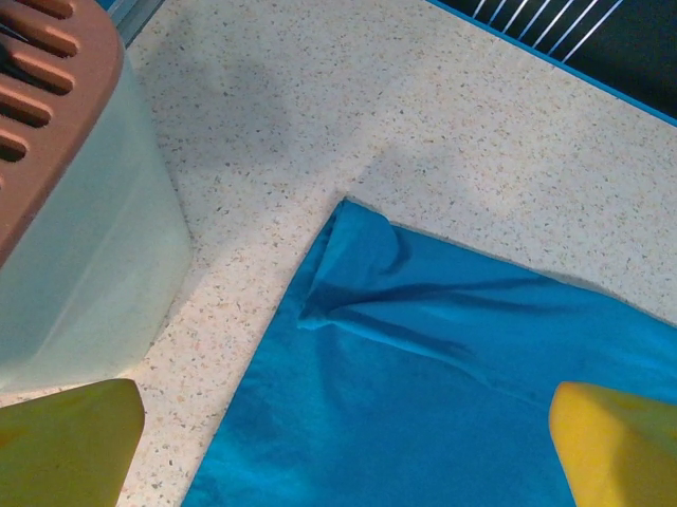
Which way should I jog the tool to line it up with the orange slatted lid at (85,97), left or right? Left
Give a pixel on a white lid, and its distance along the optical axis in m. Not in the image
